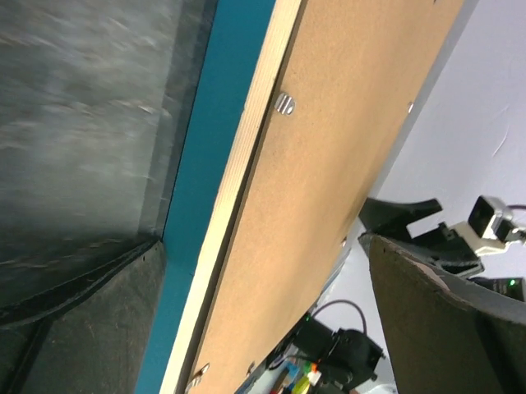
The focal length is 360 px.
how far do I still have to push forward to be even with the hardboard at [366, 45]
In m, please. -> 0.122 m
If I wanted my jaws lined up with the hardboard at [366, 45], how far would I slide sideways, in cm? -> right by 6.0 cm
